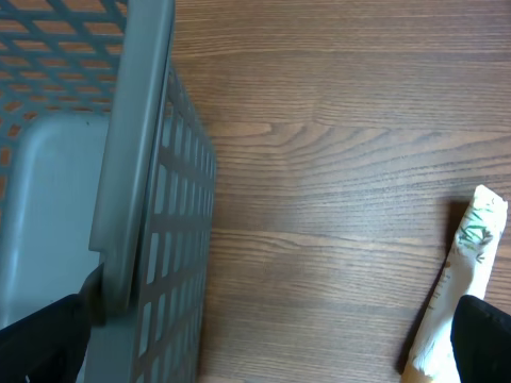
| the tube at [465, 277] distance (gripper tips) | 12 inches |
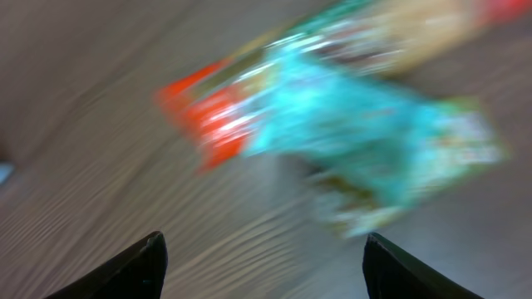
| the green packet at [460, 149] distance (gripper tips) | 7 inches |
